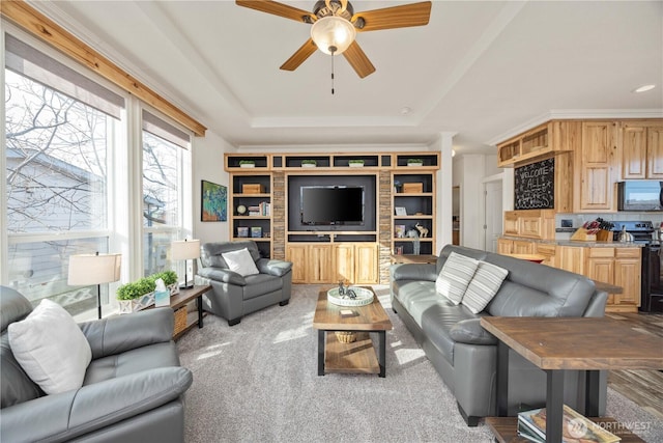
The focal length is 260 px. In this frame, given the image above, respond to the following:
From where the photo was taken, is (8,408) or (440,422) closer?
(8,408)

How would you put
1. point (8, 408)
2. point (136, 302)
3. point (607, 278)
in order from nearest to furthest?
point (8, 408) < point (136, 302) < point (607, 278)

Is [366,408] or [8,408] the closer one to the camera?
[8,408]

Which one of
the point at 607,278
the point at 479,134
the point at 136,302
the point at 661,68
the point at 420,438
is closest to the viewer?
the point at 420,438

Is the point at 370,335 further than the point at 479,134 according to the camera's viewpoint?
No

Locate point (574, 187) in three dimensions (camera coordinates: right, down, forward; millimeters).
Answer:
(3302, -465, 3564)

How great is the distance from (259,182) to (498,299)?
4249 millimetres

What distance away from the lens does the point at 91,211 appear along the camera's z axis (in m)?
2.29

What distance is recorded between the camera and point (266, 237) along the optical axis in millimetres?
4934

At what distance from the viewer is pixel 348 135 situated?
438 centimetres

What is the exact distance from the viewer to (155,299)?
2266mm

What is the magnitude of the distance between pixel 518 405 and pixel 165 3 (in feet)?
11.2

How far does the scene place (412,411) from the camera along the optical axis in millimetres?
1629

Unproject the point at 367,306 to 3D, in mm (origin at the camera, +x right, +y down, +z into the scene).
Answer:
(314, 745, 2301)

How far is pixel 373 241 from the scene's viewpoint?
498 cm

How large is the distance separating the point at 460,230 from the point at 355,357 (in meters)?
4.87

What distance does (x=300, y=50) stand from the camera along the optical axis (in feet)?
6.10

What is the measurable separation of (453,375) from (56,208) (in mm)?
3061

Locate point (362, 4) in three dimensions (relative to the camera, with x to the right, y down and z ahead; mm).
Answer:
(222, -1573, 1905)

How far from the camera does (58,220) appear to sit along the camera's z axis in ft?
6.57

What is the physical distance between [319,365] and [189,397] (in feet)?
2.93

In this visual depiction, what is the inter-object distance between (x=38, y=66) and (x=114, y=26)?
1.87 feet

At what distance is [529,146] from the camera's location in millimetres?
4160
